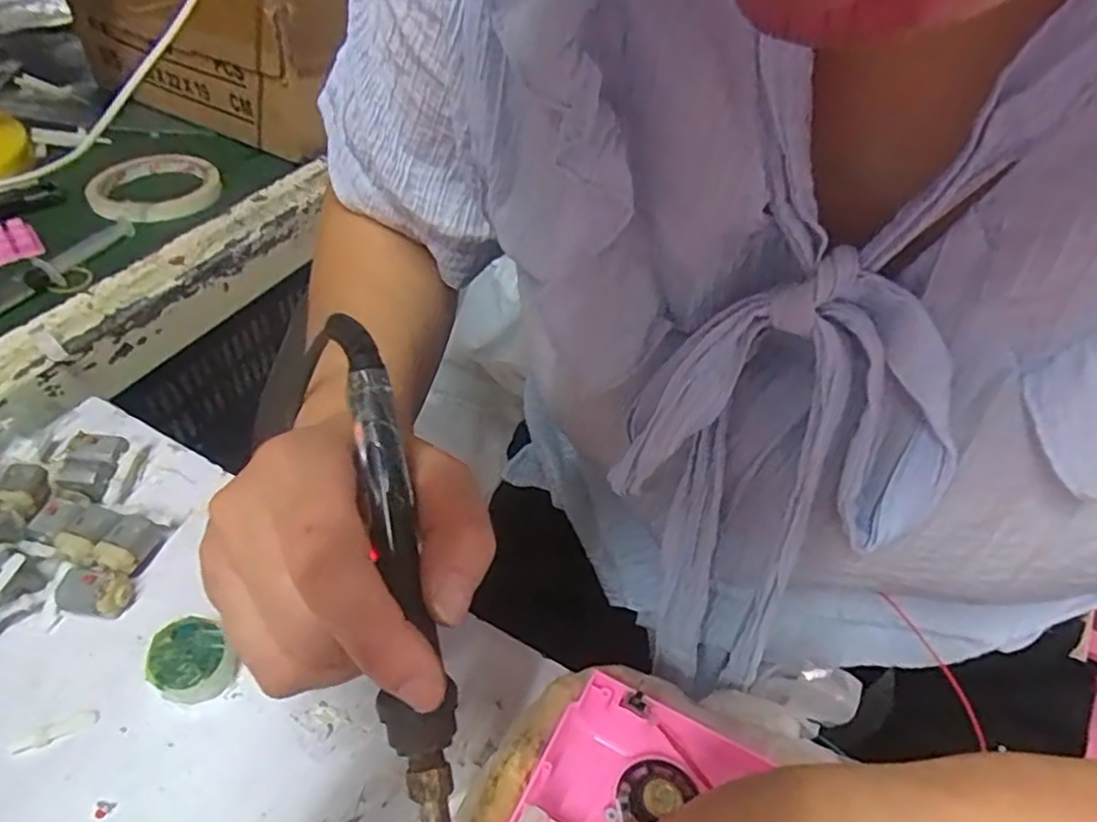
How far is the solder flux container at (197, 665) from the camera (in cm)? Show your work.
Edges: (144, 661), (238, 661)
Real size ~ 3.9 cm
Size in pixels = 238 - 144 = 94 px
Focal length ~ 680 px
Distance from the camera = focal length * real size / size in pixels = 680 * 3.9 / 94 = 28.2 cm
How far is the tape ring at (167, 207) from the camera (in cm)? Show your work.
Edges: (85, 199), (221, 177)
Real size ~ 11.0 cm
Size in pixels = sqrt((221 - 85)**2 + (199 - 177)**2) = 138 px
Distance from the camera = focal length * real size / size in pixels = 680 * 11.0 / 138 = 54.2 cm
